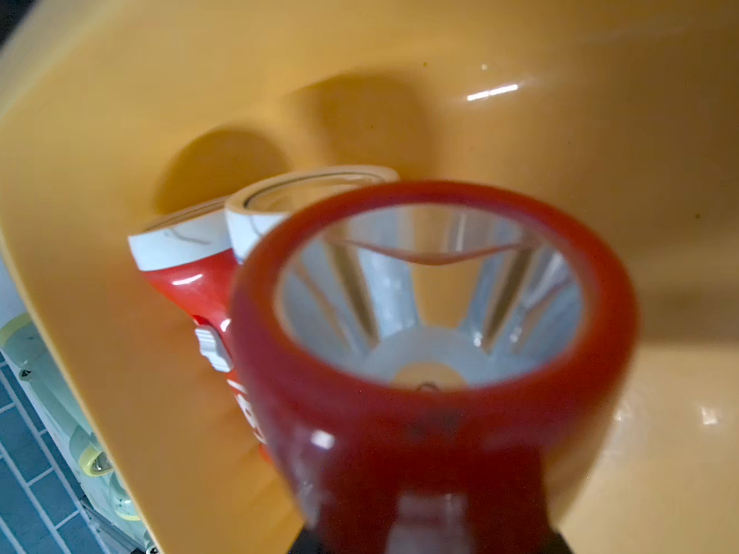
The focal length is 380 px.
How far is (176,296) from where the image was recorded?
13.8 cm

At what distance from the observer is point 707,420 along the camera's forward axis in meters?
0.088

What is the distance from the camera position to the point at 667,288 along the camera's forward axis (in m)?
0.084

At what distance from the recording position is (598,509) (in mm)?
118

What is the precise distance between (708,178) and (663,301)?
29 mm

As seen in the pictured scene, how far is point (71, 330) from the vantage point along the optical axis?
14.5 cm

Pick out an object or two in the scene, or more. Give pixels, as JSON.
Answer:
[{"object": "all-red flashlight", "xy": [428, 331]}]

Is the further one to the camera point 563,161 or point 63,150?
point 63,150

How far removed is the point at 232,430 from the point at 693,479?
0.176 metres

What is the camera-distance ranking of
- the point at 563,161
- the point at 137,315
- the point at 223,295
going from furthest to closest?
the point at 137,315
the point at 223,295
the point at 563,161

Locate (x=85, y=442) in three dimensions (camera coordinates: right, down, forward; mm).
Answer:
(-241, 133, 365)

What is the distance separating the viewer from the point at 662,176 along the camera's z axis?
3.00 inches

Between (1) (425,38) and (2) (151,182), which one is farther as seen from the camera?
(2) (151,182)

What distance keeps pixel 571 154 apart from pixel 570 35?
2.4cm

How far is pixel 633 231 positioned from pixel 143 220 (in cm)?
16.0

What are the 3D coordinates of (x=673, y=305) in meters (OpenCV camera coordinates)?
(0.074, 0.006, 0.084)

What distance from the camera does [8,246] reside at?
0.130 meters

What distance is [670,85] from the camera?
0.070m
